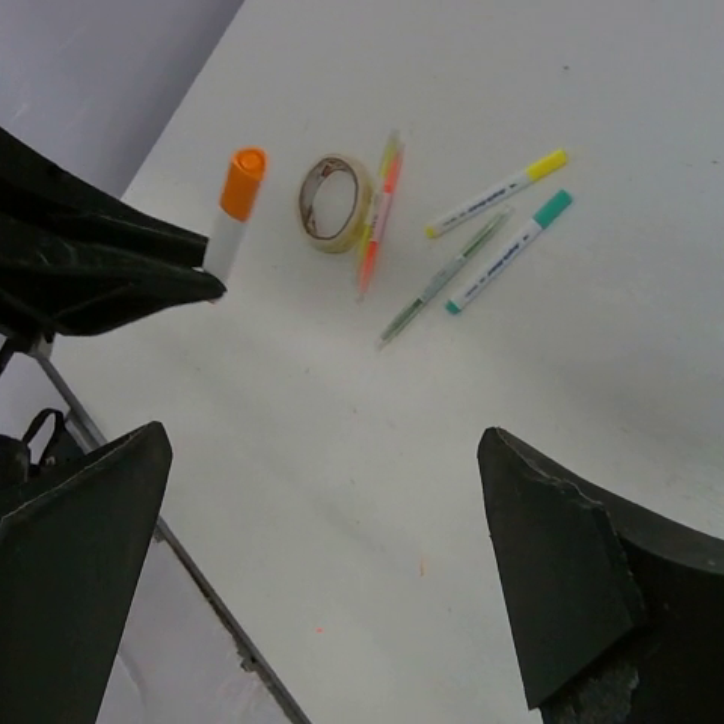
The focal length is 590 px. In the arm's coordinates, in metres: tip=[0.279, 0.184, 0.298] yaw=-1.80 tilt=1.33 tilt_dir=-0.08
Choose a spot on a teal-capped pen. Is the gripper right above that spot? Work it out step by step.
Teal-capped pen: pixel (513, 249)
Going straight down, the gripper lands at: (577, 547)
Error right in the picture ≈ -0.014 m
Error up in the picture ≈ 0.218 m
Picture right, in the arm's axes = (cos(yaw), sin(yaw)) = (cos(-1.80), sin(-1.80)) = (-0.227, -0.974)
Picture up, in the arm's axes = (-sin(yaw), cos(yaw)) = (0.974, -0.227)
Move = error right * picture right + error up * picture up = -0.014 * (-0.227, -0.974) + 0.218 * (0.974, -0.227) = (0.216, -0.036) m
Goal = tip + move = (0.279, 0.184) + (0.216, -0.036) = (0.495, 0.148) m
Length of the move = sqrt(0.216^2 + (-0.036)^2) = 0.219 m
Lined up (within 0.02 m)? 0.219 >= 0.02, so no
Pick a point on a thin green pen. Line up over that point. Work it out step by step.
Thin green pen: pixel (441, 281)
Going straight down, the gripper lands at: (577, 547)
Error right in the picture ≈ -0.075 m
Error up in the picture ≈ 0.210 m
Picture right, in the arm's axes = (cos(yaw), sin(yaw)) = (cos(-1.80), sin(-1.80)) = (-0.227, -0.974)
Picture up, in the arm's axes = (-sin(yaw), cos(yaw)) = (0.974, -0.227)
Move = error right * picture right + error up * picture up = -0.075 * (-0.227, -0.974) + 0.210 * (0.974, -0.227) = (0.222, 0.025) m
Goal = tip + move = (0.279, 0.184) + (0.222, 0.025) = (0.501, 0.209) m
Length of the move = sqrt(0.222^2 + 0.025^2) = 0.223 m
Lined up already (within 0.02 m)? 0.223 >= 0.02, so no
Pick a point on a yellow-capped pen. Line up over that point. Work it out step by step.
Yellow-capped pen: pixel (498, 190)
Going straight down, the gripper lands at: (577, 547)
Error right in the picture ≈ -0.018 m
Error up in the picture ≈ 0.272 m
Picture right, in the arm's axes = (cos(yaw), sin(yaw)) = (cos(-1.80), sin(-1.80)) = (-0.227, -0.974)
Picture up, in the arm's axes = (-sin(yaw), cos(yaw)) = (0.974, -0.227)
Move = error right * picture right + error up * picture up = -0.018 * (-0.227, -0.974) + 0.272 * (0.974, -0.227) = (0.269, -0.044) m
Goal = tip + move = (0.279, 0.184) + (0.269, -0.044) = (0.548, 0.140) m
Length of the move = sqrt(0.269^2 + (-0.044)^2) = 0.273 m
Lined up already (within 0.02 m)? 0.273 >= 0.02, so no
